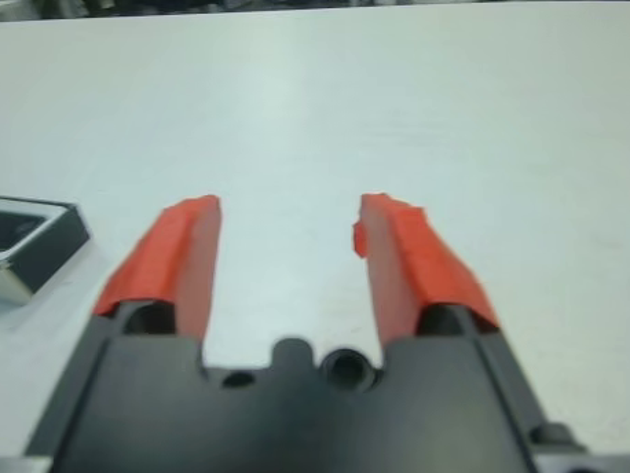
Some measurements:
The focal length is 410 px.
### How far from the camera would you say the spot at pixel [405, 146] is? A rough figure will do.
about 27 cm

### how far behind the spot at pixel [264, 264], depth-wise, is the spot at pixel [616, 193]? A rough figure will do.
about 3 cm

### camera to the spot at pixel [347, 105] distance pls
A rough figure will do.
about 32 cm

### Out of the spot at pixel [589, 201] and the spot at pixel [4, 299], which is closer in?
the spot at pixel [4, 299]

